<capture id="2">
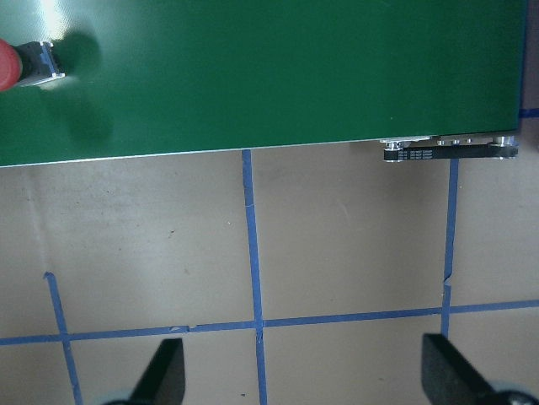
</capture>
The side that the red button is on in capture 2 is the left.
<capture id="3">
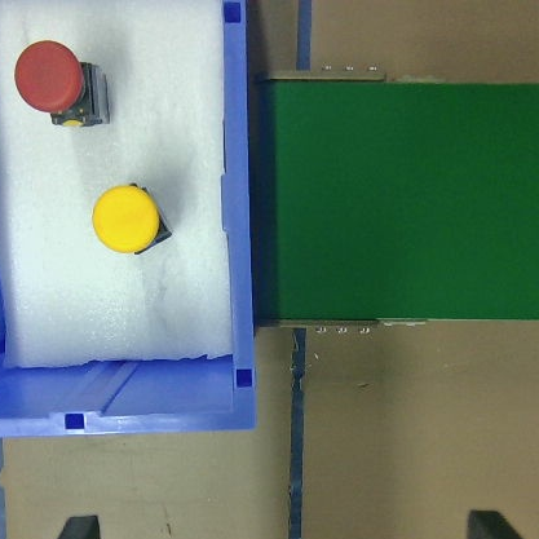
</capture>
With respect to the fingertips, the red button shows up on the left side of the frame.
